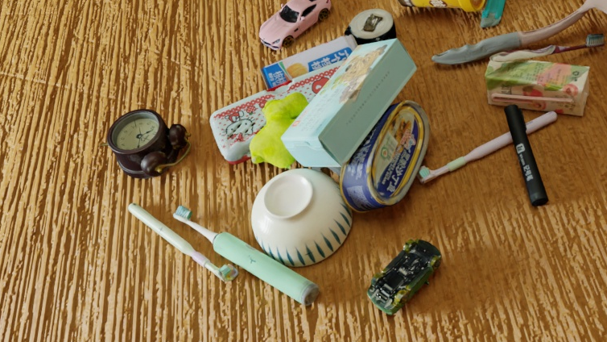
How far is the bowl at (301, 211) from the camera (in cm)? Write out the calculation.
Opposite edges: (251, 217), (352, 218)
True span across the view ≈ 11.6 cm
Span in the image = √((352 - 251)² + (218 - 217)²) = 101 px
Focal length ≈ 740 px
Distance from the camera = focal length × true span / span in the image = 740 × 11.6 / 101 = 85.0 cm
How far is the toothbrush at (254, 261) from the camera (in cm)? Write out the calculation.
Opposite edges: (173, 213), (316, 298)
True span across the view ≈ 19.2 cm
Span in the image = √((316 - 173)² + (298 - 213)²) = 166 px
Distance from the camera = focal length × true span / span in the image = 740 × 19.2 / 166 = 85.6 cm
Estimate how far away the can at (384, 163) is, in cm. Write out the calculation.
Opposite edges: (425, 111), (350, 207)
True span across the view ≈ 14.2 cm
Span in the image = √((425 - 350)² + (207 - 111)²) = 122 px
Distance from the camera = focal length × true span / span in the image = 740 × 14.2 / 122 = 86.1 cm
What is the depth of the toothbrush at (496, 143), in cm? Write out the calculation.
Opposite edges: (418, 177), (557, 116)
True span across the view ≈ 18.3 cm
Span in the image = √((557 - 418)² + (177 - 116)²) = 152 px
Distance from the camera = focal length × true span / span in the image = 740 × 18.3 / 152 = 89.1 cm
